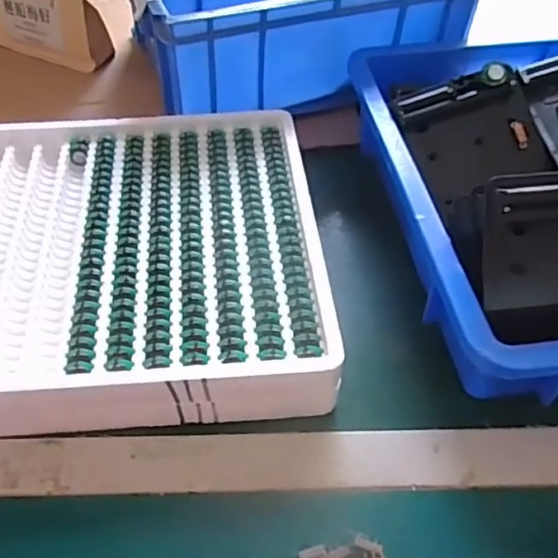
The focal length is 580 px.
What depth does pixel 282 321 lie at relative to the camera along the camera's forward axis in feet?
1.31

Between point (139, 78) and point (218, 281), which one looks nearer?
point (218, 281)

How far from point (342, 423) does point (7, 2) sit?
626 mm

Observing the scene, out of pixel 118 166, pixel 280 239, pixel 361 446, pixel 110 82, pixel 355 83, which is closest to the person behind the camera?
pixel 361 446

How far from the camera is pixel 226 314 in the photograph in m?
0.40

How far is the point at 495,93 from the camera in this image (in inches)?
20.23

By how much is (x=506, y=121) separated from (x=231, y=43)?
0.26 m

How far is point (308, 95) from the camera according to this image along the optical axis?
61.7 centimetres

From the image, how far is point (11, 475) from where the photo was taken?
368mm

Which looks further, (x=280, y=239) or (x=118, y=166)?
(x=118, y=166)

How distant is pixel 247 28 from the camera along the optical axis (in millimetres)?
531

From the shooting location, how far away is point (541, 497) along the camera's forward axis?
366mm

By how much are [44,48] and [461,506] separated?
26.34 inches

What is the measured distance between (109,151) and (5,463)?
0.28 metres

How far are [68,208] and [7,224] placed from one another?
51mm

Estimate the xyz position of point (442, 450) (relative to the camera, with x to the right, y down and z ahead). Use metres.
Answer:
(0.104, 0.112, 0.393)

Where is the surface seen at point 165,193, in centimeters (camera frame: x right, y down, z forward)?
(-9.9, -7.3, 48.1)

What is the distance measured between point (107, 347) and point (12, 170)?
22.4 cm

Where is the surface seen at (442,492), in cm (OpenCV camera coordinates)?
(10.0, 13.4, 37.7)

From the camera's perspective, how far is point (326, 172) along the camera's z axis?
588mm

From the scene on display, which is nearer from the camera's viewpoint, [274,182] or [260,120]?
[274,182]

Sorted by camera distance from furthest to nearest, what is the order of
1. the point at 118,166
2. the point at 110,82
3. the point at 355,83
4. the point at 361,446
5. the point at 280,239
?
1. the point at 110,82
2. the point at 355,83
3. the point at 118,166
4. the point at 280,239
5. the point at 361,446

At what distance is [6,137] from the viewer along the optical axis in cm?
50.8
